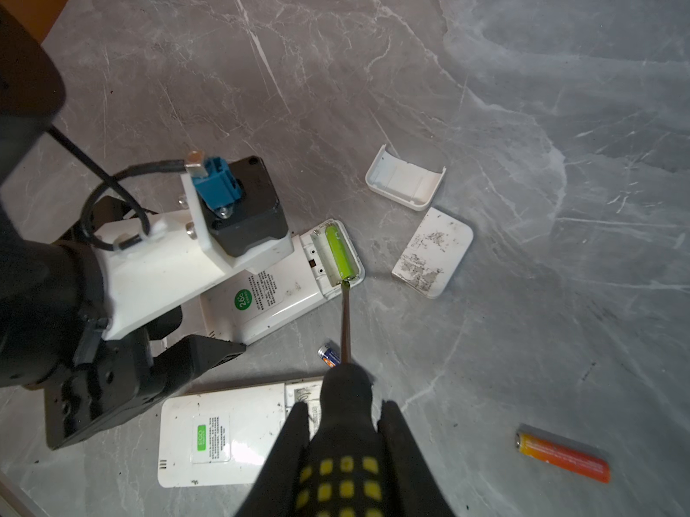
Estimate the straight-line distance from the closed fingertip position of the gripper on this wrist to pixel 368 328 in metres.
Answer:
0.119

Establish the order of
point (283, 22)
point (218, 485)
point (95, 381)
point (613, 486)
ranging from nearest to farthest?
point (95, 381) < point (613, 486) < point (218, 485) < point (283, 22)

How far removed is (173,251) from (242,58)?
11.14 inches

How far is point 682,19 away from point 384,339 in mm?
310

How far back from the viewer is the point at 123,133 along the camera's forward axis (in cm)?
34.3

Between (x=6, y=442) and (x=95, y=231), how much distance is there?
285mm

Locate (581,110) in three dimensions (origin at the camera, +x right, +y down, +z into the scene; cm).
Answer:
(17.5, -10.2, 21.2)

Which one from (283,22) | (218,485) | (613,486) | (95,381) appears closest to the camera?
(95,381)

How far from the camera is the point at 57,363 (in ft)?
0.415

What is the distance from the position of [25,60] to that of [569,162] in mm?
279

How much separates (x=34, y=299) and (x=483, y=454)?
0.236 metres

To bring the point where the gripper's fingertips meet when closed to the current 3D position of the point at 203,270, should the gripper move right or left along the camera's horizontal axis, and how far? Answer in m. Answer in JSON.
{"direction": "left", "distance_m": 0.065}

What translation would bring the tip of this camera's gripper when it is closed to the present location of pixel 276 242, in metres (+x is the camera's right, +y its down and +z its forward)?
(-0.032, -0.055, 0.046)

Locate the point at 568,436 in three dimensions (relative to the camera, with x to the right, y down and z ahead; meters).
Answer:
(0.128, 0.095, 0.170)

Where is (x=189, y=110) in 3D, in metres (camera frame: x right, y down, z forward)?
(-0.175, -0.156, 0.322)

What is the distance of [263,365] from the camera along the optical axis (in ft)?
0.746

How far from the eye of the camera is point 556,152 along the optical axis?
0.687 ft

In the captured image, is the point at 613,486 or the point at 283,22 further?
the point at 283,22

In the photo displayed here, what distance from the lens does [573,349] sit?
179 millimetres

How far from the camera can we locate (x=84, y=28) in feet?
1.417

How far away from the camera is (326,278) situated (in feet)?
0.715

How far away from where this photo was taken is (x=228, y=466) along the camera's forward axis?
0.198 metres

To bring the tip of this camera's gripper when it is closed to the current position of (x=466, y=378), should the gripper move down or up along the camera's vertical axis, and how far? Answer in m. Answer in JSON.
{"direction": "down", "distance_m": 0.025}

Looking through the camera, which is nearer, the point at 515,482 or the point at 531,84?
the point at 515,482

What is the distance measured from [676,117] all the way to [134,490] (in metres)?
0.468

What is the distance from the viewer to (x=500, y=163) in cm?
21.8

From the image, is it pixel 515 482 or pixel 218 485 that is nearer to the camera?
pixel 515 482
